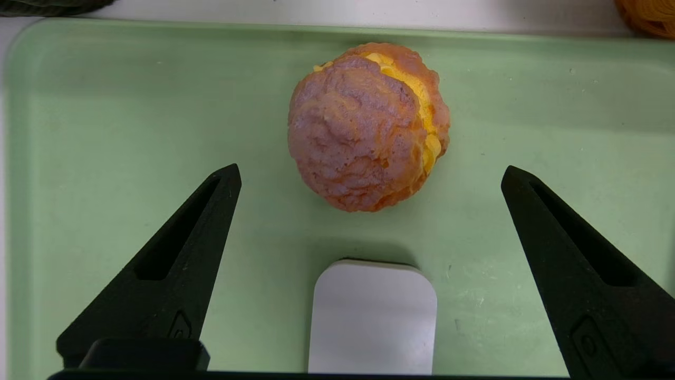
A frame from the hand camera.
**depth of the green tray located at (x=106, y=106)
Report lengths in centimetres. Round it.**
About 20 centimetres.

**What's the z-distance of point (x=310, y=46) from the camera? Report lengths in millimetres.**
About 186 millimetres.

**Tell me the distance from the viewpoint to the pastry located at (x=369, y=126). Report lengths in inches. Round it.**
About 5 inches.

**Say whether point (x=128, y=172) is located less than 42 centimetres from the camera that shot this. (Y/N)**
Y.

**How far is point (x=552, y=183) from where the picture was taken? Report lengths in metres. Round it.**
About 0.18 metres.

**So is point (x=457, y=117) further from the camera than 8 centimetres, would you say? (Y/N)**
Y.

